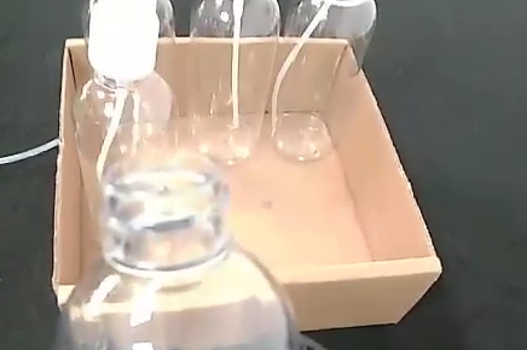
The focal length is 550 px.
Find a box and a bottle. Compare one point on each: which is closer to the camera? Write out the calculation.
Box: at (335, 225), depth ≈ 27.7 cm
Bottle: at (236, 10), depth ≈ 23.3 cm
Depths: 23.3 < 27.7
Closer: bottle
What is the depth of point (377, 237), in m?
0.26
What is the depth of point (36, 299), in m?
0.25
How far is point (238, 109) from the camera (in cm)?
28.2
